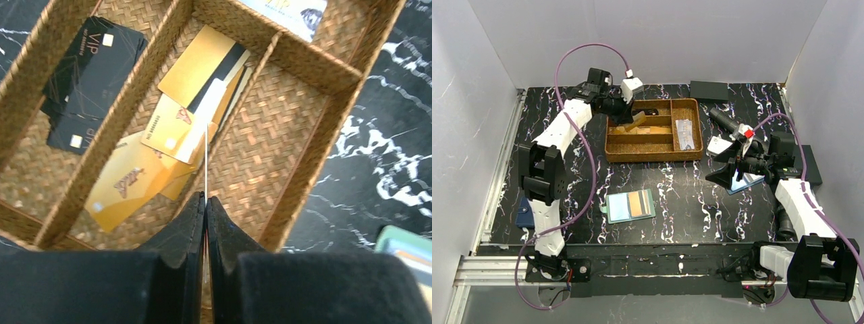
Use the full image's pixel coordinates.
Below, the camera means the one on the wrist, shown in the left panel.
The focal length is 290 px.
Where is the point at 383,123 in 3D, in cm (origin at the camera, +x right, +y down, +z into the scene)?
(17.7, -4.1, 31.0)

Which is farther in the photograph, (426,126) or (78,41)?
(426,126)

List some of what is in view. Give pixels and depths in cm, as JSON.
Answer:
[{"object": "black card", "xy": [95, 64], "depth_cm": 27.0}]

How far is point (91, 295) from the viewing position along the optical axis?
1.19 inches

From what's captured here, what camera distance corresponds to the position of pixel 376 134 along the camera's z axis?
1.013 feet

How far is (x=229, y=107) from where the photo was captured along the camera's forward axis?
0.951ft

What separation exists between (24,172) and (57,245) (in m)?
0.080

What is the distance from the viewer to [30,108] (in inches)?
10.51

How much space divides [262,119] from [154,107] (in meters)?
0.107

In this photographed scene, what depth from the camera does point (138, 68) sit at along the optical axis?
0.226 metres

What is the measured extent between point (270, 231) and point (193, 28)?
0.211 m

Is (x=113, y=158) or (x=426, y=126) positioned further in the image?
(x=426, y=126)

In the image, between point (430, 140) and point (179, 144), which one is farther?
point (430, 140)

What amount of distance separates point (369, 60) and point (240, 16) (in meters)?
0.115

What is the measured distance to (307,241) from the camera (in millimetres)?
300

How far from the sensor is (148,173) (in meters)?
0.279

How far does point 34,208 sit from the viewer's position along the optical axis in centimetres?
27.2

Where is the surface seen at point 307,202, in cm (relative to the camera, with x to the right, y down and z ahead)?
(9.3, 4.2, 30.0)
